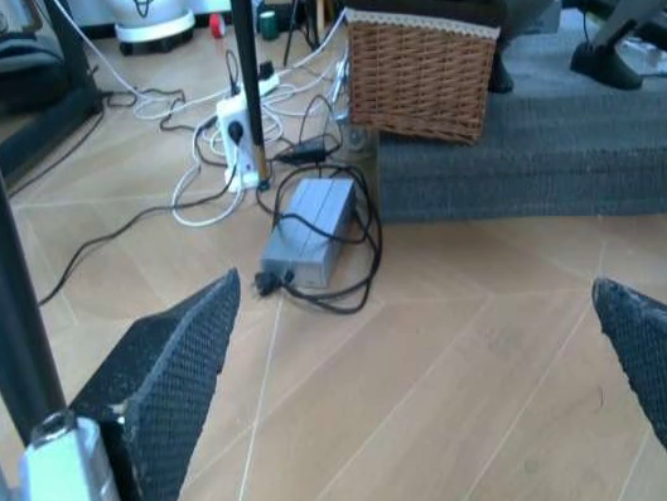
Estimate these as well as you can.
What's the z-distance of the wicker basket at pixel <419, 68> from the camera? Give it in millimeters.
Looks like 823 mm.

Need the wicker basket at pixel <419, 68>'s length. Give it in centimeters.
close to 28.1 cm

